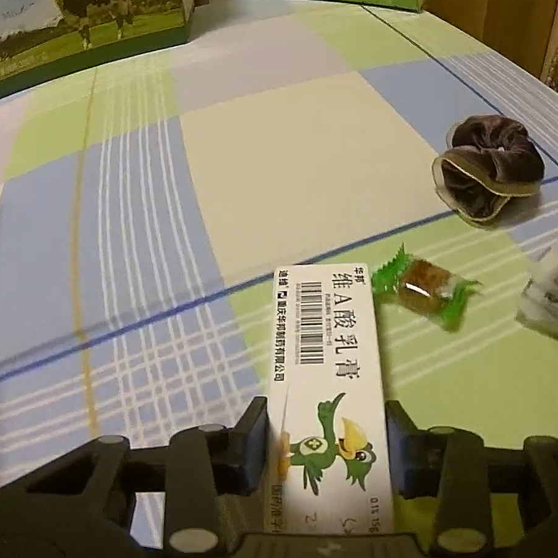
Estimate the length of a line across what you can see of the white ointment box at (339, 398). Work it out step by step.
Actual size ≈ 3.7 cm
Opposite edges: (268, 402), (383, 397)
Size in the image = sqrt((383 - 268)^2 + (402 - 397)^2) = 115 px
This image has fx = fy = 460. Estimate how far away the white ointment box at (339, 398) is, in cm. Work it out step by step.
Distance = focal length * actual size / size in the image = 460 * 3.7 / 115 = 14.8 cm
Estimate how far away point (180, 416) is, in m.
0.175
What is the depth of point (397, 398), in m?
0.178
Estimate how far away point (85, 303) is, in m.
0.209
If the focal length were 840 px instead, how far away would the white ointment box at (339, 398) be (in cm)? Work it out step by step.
Distance = focal length * actual size / size in the image = 840 * 3.7 / 115 = 27.0 cm
